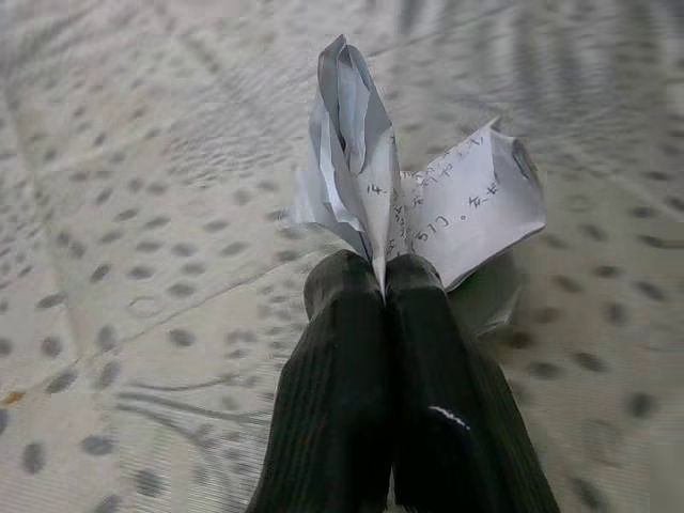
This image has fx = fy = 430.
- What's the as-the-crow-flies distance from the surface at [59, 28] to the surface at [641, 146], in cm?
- 30.7 cm
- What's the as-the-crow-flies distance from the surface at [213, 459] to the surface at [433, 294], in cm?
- 7.2 cm
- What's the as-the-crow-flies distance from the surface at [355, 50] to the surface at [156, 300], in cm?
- 9.3 cm
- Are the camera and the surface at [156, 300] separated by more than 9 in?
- no
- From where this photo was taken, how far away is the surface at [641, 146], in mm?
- 173 mm
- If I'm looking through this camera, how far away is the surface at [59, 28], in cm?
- 24.6 cm
